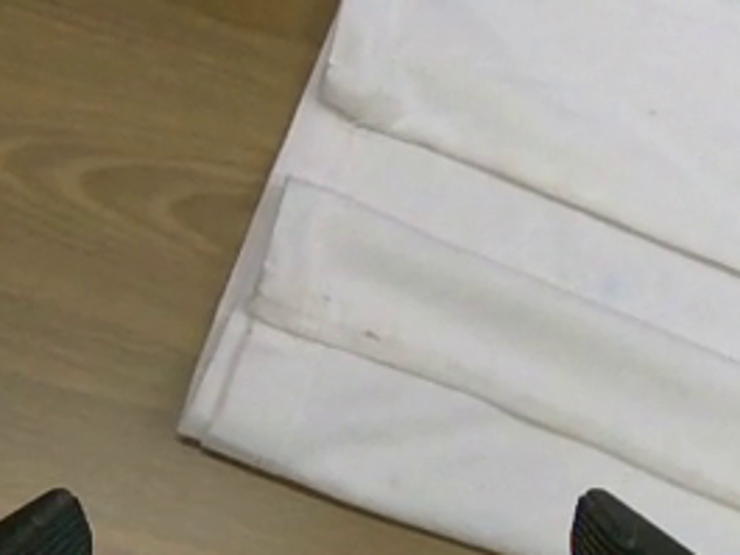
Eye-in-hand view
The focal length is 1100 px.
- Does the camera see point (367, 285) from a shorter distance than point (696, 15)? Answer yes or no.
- Yes.
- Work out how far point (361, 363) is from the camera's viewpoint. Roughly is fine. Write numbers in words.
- Twenty-nine centimetres.
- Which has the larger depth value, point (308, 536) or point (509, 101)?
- Point (509, 101).
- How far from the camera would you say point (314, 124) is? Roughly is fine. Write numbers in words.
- Thirty-two centimetres.
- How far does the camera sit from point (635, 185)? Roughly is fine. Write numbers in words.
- Thirty-three centimetres.
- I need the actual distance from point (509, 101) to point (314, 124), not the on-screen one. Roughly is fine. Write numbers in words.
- Six centimetres.
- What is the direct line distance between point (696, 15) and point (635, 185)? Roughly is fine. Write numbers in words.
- Six centimetres.
